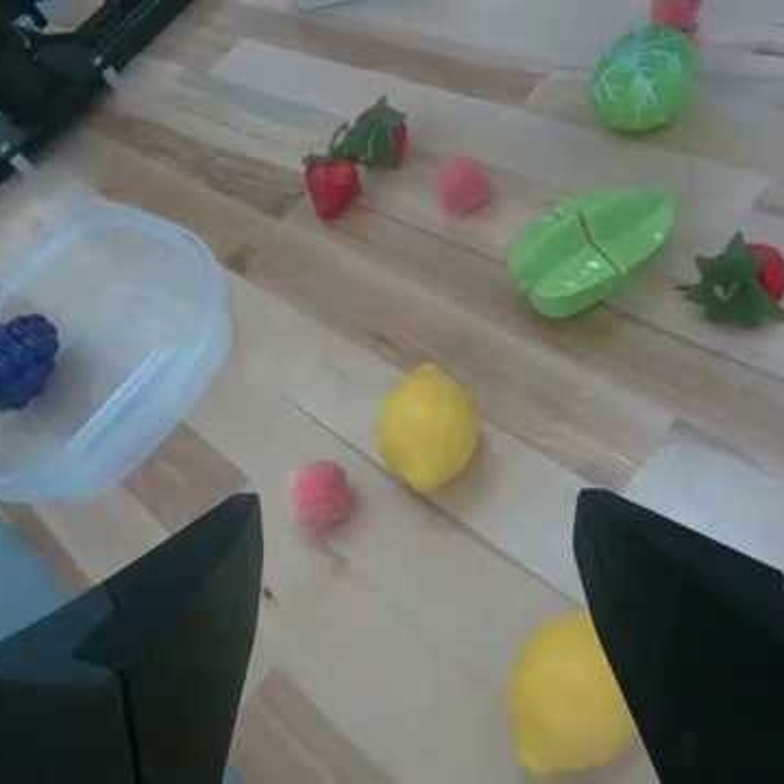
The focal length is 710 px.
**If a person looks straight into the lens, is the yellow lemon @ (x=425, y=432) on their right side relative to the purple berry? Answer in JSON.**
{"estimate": "no"}

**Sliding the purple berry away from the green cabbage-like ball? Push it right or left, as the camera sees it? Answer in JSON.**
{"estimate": "left"}

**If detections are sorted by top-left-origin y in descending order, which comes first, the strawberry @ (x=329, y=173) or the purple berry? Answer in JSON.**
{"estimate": "the purple berry"}

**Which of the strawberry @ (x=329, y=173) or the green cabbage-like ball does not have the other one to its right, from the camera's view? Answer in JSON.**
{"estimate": "the green cabbage-like ball"}

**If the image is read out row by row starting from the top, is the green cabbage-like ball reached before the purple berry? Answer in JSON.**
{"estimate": "yes"}

